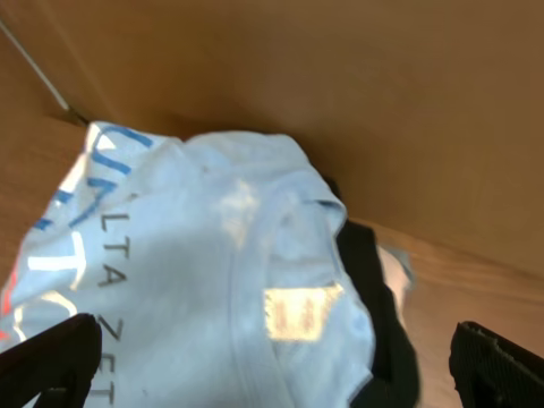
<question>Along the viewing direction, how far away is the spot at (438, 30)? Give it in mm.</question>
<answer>Approx. 181 millimetres.</answer>
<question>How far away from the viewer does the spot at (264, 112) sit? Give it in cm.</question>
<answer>Approx. 29.7 centimetres.</answer>
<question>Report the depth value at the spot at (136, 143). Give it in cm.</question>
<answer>Approx. 26.6 centimetres.</answer>
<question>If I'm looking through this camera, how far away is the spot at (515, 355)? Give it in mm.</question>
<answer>Approx. 72 millimetres.</answer>
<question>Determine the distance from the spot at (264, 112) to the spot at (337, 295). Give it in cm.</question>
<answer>Approx. 15.2 centimetres.</answer>
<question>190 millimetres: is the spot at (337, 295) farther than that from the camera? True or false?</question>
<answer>True.</answer>
